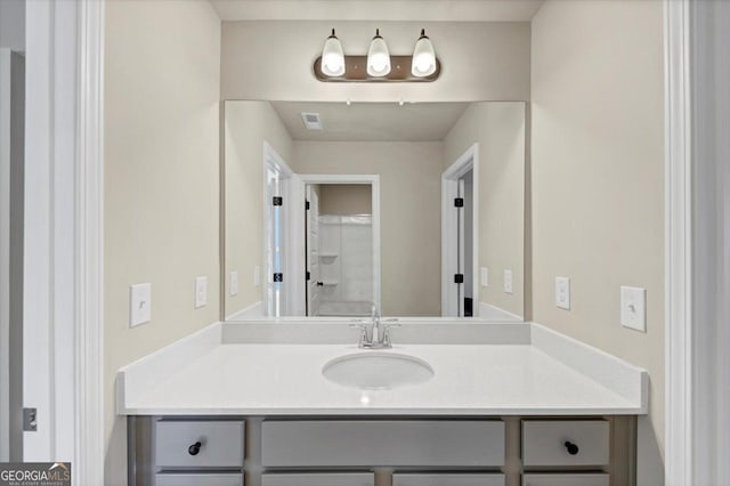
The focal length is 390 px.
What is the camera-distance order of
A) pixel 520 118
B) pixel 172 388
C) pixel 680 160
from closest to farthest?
pixel 680 160 < pixel 172 388 < pixel 520 118

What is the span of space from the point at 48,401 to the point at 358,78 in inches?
61.5

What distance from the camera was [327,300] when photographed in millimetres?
1771

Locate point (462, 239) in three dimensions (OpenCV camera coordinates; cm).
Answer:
(45, -2, 179)

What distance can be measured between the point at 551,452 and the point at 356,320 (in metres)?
0.90

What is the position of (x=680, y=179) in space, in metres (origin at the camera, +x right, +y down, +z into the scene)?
(0.75, -0.15, 0.92)

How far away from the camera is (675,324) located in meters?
0.93

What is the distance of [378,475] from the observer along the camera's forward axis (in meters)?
1.10

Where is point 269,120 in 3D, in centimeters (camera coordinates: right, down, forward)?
(-43, -56, 177)

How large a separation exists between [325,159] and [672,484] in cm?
159

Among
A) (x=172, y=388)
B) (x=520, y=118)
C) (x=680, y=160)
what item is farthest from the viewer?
(x=520, y=118)

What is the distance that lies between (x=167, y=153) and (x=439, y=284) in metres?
1.22

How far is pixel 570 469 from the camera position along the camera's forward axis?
1.10m

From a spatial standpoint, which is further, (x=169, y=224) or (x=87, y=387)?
(x=169, y=224)

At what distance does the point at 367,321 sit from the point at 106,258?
106 centimetres

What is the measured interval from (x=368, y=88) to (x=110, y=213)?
3.90ft

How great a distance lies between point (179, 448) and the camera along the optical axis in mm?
1089

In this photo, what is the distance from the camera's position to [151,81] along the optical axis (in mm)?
1200

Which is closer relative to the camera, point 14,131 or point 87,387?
point 87,387

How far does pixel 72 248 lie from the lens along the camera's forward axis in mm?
921

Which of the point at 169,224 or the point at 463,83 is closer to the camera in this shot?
the point at 169,224

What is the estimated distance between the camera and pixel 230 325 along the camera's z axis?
1729 mm

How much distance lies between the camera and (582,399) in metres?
1.11
